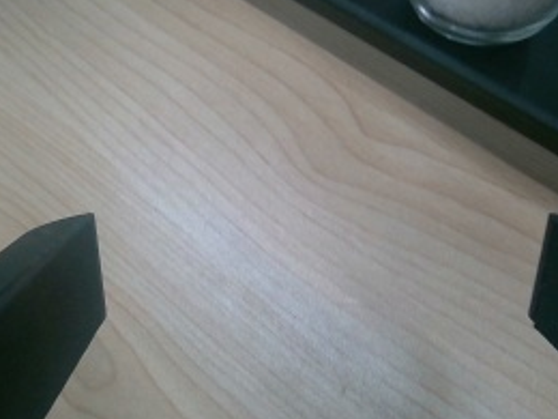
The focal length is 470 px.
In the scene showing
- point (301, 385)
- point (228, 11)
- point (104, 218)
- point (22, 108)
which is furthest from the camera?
point (228, 11)

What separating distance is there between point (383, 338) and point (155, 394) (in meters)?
0.06

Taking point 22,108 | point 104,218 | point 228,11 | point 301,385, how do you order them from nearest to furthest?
point 301,385 → point 104,218 → point 22,108 → point 228,11

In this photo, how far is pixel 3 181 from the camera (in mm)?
151

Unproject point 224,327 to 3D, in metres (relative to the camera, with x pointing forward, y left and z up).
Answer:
(0.123, 0.014, -0.031)

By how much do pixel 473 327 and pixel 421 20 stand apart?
0.11 metres

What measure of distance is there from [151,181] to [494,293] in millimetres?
108

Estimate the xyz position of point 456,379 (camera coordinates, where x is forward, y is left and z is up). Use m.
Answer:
(0.116, -0.044, -0.042)

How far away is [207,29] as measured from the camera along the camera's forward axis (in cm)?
19.5

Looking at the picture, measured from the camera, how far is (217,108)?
0.568 feet

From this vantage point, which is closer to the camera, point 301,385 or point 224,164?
point 301,385

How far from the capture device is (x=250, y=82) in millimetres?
179

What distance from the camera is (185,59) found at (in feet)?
0.61

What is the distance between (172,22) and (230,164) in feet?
0.27

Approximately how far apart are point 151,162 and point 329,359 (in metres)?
0.09

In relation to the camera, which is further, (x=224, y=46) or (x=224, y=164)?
(x=224, y=46)

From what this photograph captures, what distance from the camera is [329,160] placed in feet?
0.53

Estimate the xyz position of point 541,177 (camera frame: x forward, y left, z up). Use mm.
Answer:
(157, -89, 11)

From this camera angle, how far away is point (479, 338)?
0.396ft

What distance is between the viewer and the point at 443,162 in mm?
160

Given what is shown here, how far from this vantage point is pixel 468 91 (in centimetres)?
15.7

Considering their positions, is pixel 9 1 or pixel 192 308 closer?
pixel 192 308

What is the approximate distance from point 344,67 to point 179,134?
70 mm
